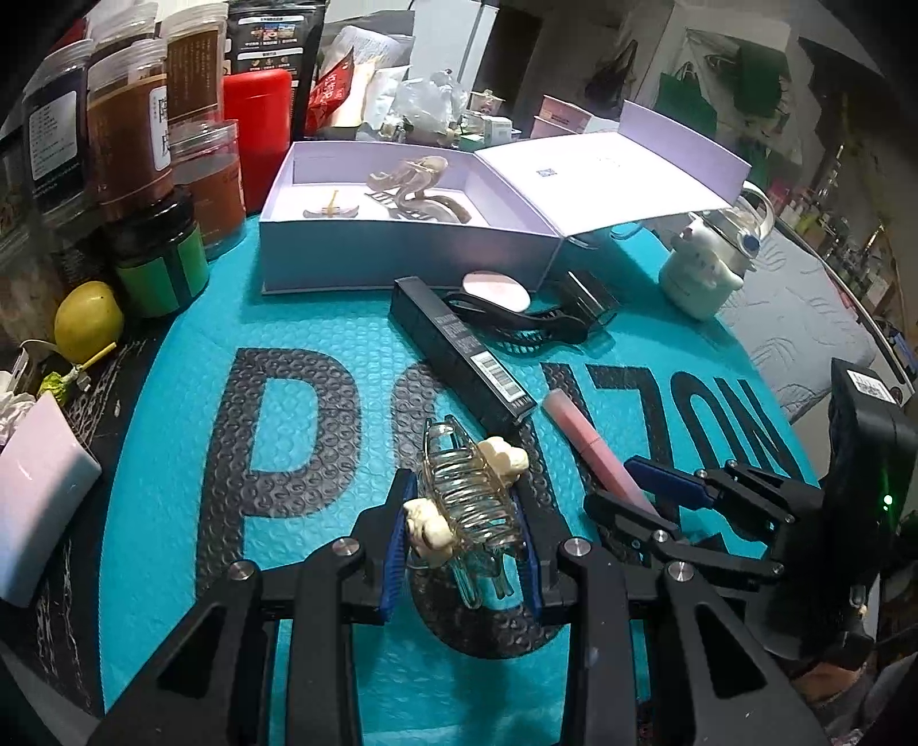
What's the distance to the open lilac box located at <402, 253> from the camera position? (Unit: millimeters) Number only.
227
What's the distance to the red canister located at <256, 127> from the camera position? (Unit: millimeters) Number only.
216
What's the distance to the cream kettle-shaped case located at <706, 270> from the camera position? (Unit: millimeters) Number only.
307
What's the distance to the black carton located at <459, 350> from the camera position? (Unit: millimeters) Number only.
190
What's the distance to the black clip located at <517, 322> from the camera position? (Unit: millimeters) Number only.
224
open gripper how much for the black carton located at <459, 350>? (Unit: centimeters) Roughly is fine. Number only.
3
